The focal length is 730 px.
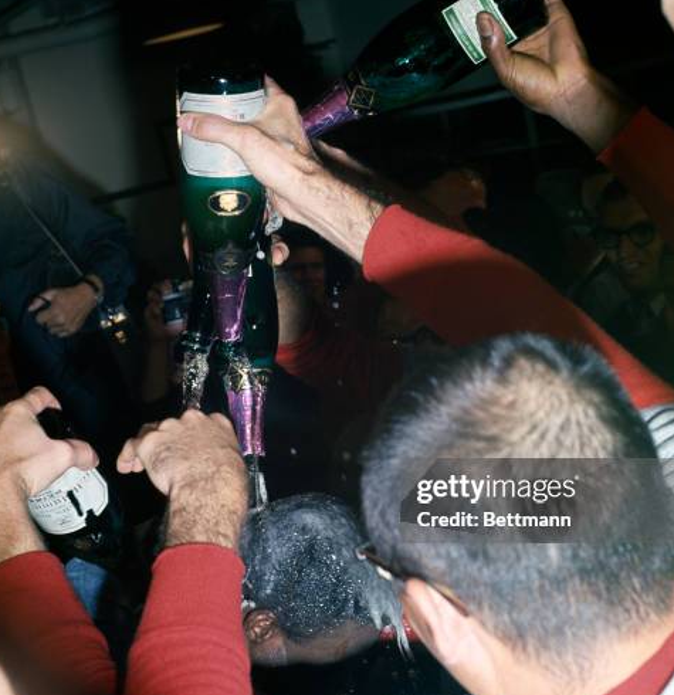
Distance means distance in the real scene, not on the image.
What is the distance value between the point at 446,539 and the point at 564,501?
0.13 meters

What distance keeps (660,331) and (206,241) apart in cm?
182

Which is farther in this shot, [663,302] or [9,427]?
[663,302]

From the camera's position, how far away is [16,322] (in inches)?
96.8

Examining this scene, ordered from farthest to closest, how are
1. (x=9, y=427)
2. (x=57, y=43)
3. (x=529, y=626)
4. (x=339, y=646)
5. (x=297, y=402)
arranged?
(x=57, y=43)
(x=297, y=402)
(x=339, y=646)
(x=9, y=427)
(x=529, y=626)

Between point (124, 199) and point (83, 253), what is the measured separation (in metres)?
2.13

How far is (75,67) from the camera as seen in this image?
4.30 m

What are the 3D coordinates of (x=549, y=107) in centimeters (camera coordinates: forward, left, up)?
(127, -37, 42)

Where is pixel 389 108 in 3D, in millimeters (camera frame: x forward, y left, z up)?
(1342, -97, 441)

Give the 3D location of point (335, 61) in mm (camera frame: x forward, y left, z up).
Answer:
(4631, 9, 1817)

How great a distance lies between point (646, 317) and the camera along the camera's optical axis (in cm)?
251

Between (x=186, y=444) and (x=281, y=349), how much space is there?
686mm

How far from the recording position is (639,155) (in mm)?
1163

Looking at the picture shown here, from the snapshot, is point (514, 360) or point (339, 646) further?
point (339, 646)

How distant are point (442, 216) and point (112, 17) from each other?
11.0 feet

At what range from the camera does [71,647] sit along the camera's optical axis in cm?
96

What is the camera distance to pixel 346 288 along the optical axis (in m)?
2.55

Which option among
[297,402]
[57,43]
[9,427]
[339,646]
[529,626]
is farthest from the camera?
[57,43]

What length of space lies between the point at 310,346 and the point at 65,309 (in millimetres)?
919

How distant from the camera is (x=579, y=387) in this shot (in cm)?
75

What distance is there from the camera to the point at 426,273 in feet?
3.62

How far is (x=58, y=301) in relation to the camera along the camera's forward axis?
7.45 feet

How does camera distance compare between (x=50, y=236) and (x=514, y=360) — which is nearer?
(x=514, y=360)
